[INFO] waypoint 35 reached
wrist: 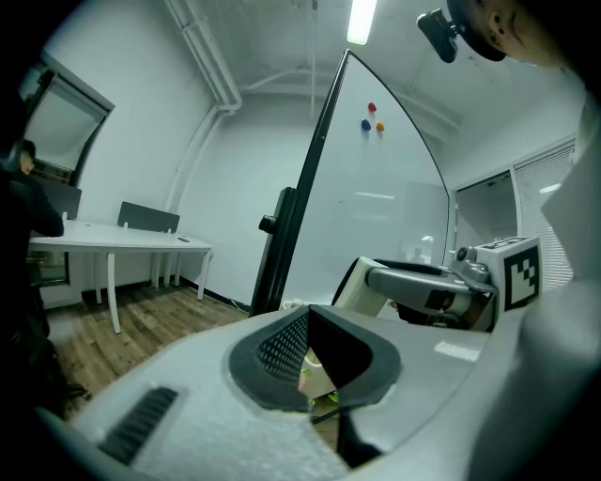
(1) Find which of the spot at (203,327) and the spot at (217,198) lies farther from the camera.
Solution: The spot at (217,198).
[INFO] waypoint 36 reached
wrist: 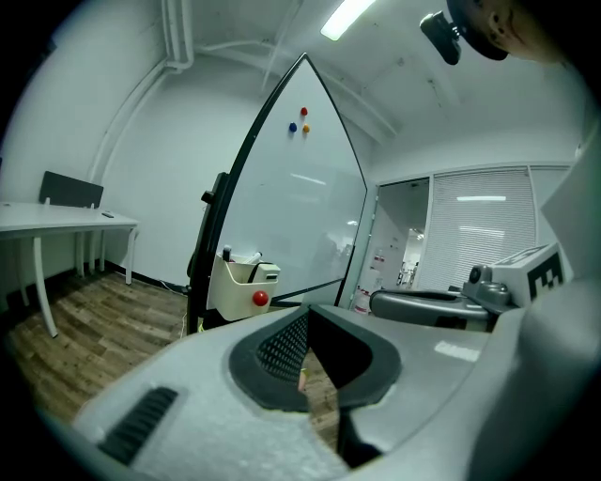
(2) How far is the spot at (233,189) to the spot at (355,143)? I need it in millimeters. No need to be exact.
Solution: Approximately 2817 mm.
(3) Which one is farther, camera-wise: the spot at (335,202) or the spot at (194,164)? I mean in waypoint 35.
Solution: Looks like the spot at (194,164).
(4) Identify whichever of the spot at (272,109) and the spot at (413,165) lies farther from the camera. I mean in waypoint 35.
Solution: The more distant is the spot at (272,109).
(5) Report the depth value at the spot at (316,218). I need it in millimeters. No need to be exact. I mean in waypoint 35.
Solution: Approximately 225 mm.
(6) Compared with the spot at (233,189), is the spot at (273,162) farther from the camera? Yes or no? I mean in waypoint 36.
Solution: yes
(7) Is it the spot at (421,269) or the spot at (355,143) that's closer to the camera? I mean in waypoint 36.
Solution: It's the spot at (421,269).
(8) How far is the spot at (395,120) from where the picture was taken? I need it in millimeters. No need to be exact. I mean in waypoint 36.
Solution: Around 1924 mm.
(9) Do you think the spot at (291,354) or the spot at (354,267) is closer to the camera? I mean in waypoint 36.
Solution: The spot at (291,354), by the look of it.
